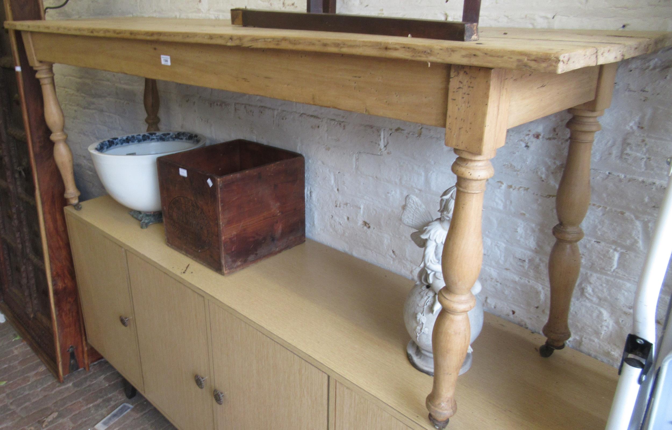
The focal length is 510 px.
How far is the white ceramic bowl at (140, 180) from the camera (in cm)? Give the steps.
Opposite edges: (90, 145), (204, 145)
Physical span ≈ 35.2 cm
Span in pixels = 204 - 90 = 114 px
Depth = focal length × physical span / span in pixels = 510 × 35.2 / 114 = 157.5 cm
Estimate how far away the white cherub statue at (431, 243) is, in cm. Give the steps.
Opposite edges: (449, 187), (436, 292)
Physical span ≈ 19.3 cm
Span in pixels = √((449 - 436)² + (292 - 187)²) = 106 px
Depth = focal length × physical span / span in pixels = 510 × 19.3 / 106 = 92.9 cm
